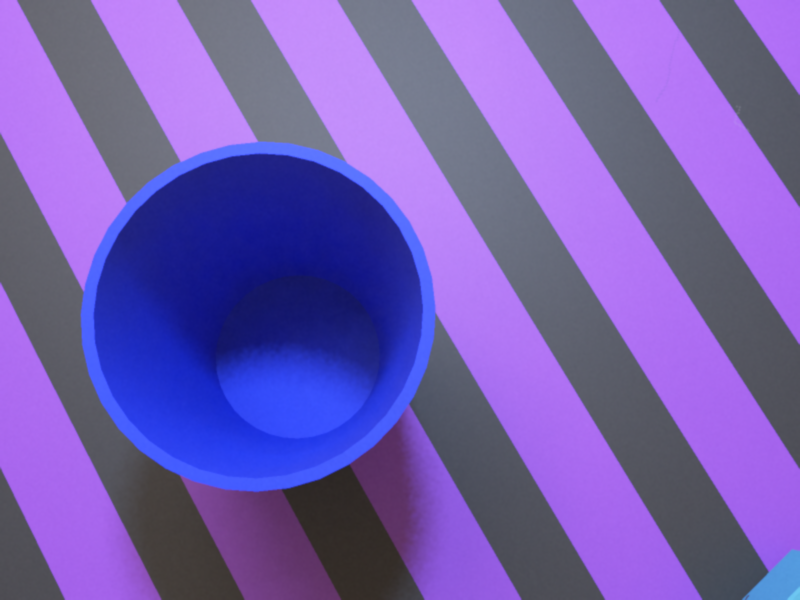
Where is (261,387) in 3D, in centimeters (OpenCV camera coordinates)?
(-4.5, 2.9, 31.5)

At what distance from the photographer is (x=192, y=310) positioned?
29.3 centimetres

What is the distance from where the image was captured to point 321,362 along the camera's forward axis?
0.32m

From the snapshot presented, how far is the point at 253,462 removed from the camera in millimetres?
251

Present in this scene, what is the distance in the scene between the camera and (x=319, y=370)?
316mm

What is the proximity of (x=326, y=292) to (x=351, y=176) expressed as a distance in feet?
0.29

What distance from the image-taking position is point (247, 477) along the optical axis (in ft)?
0.74

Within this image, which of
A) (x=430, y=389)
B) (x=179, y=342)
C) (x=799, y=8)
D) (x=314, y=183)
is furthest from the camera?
(x=799, y=8)

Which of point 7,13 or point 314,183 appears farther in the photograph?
point 7,13

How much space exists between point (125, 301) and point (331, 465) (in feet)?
0.23

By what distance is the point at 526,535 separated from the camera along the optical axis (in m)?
0.31

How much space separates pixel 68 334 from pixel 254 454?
0.10 meters

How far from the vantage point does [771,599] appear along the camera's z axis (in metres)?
0.29

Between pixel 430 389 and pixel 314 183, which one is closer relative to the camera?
pixel 314 183

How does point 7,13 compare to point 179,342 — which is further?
point 7,13

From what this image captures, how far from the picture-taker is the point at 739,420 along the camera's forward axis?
316 mm

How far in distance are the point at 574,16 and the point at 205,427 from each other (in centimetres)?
19.4

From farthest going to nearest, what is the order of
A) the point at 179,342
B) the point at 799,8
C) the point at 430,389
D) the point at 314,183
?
the point at 799,8
the point at 430,389
the point at 179,342
the point at 314,183

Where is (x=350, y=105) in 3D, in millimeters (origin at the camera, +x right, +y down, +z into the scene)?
(-17, -68, 337)

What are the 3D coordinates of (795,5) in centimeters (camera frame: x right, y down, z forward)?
(14.1, -10.5, 34.3)

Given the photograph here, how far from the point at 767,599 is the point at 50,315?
0.25 metres

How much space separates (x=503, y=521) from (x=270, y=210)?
0.413 ft

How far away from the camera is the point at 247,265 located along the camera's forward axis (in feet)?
0.99
